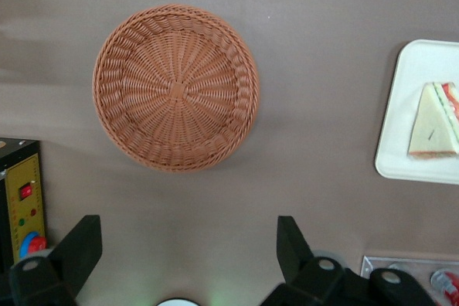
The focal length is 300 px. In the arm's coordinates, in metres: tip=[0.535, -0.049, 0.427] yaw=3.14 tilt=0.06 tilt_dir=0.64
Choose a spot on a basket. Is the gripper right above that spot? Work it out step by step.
Basket: at (176, 89)
Where the gripper would land: (216, 108)
Error right in the image ≈ -0.074 m
Error up in the image ≈ 0.036 m
Image right, in the arm's axes = (cos(yaw), sin(yaw)) = (cos(3.14), sin(3.14)) = (-1.000, 0.002)
Image up, in the arm's axes = (-sin(yaw), cos(yaw)) = (-0.002, -1.000)
Move = error right × image right + error up × image up = -0.074 × (-1.000, 0.002) + 0.036 × (-0.002, -1.000) = (0.074, -0.036) m
Target = tip + move = (0.535, -0.049) + (0.074, -0.036) = (0.609, -0.085) m
Distance to move = √(0.074² + (-0.036)²) = 0.082 m
Lined up (within 0.02 m)? 0.082 ≥ 0.02, so no
